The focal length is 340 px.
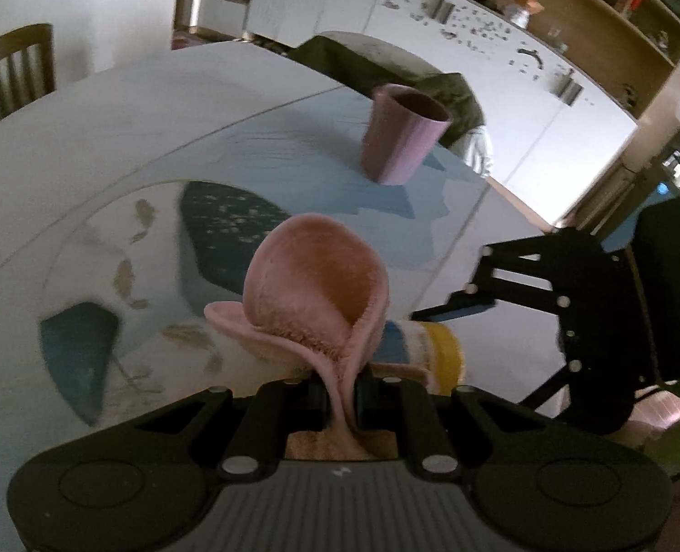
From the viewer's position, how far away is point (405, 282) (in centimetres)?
30.6

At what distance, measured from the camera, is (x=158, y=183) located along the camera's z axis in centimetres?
28.7

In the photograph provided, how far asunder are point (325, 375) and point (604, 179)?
2.33 meters

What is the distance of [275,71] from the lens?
19.19 inches

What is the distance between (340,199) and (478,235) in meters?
0.17

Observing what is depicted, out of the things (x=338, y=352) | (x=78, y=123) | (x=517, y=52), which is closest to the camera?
(x=338, y=352)

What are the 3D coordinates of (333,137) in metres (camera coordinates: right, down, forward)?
(-0.009, -0.178, 0.410)

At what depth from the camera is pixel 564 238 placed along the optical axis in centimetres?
18.1

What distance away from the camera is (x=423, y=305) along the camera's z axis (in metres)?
0.30

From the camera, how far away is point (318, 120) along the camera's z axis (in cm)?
42.6

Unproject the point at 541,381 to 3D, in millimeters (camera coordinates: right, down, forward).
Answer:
(203, 106, 288)

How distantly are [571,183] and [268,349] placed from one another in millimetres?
2114

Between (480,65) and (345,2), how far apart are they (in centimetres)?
91.3

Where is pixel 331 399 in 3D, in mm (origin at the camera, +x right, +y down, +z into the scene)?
(-3, 39, 102)

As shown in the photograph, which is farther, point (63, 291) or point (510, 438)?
point (63, 291)

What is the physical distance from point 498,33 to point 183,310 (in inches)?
76.91

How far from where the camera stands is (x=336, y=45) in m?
0.66

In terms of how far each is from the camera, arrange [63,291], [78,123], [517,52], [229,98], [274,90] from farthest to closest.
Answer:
[517,52], [274,90], [229,98], [78,123], [63,291]

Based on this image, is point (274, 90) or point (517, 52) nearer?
point (274, 90)

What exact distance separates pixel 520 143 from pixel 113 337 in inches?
80.27

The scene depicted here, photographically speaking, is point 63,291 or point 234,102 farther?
point 234,102

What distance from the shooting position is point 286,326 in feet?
0.40

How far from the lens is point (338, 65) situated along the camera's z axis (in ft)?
2.22
